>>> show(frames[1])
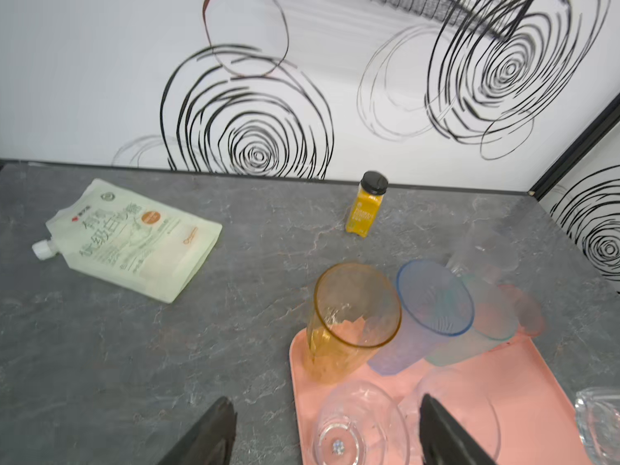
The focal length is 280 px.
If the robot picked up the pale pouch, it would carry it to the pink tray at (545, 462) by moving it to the right in the frame.
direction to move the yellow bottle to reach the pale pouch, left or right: left
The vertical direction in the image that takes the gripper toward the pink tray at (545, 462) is down.
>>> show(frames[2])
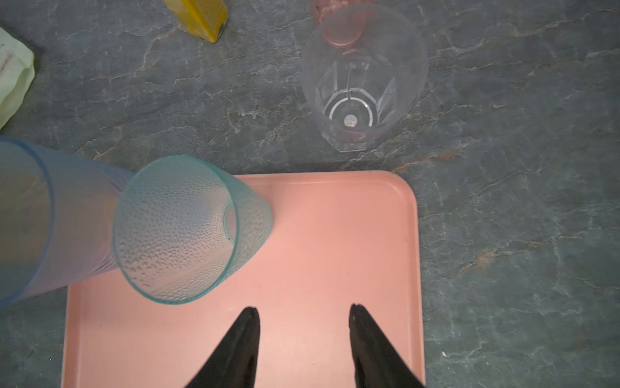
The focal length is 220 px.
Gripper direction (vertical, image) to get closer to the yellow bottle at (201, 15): up.
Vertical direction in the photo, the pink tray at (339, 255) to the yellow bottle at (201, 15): up.
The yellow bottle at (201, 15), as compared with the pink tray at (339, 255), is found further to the left in the image.
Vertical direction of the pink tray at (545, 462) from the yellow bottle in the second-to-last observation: down
